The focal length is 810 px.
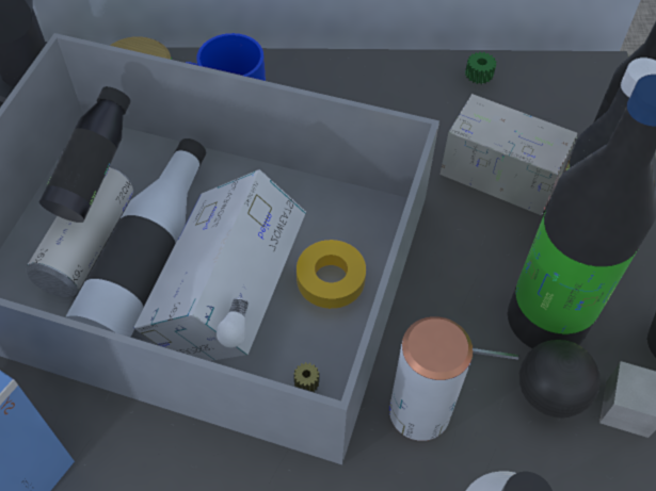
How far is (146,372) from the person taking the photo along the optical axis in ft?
2.174

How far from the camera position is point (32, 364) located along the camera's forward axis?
740 mm

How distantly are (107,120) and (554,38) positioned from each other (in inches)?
22.62

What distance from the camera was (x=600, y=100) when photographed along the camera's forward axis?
93.9 cm

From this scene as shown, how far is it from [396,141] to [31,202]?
386 mm

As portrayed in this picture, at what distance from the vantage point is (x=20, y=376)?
0.738 metres

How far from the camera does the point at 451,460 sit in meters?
0.701

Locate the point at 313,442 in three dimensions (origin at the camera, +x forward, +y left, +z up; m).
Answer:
(0.675, 0.012, -0.164)

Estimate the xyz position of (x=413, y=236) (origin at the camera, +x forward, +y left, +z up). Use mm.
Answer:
(830, -87, 9)

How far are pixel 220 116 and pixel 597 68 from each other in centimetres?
45.2

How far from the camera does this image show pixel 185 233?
763 mm

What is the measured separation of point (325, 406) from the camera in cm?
60.3

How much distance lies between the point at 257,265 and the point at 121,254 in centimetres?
13.2

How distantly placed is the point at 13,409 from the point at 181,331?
0.520ft

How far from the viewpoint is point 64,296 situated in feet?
2.538

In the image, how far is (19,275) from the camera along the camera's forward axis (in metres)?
0.796

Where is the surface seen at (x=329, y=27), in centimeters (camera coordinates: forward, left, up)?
(101.3, -0.1, 27.1)
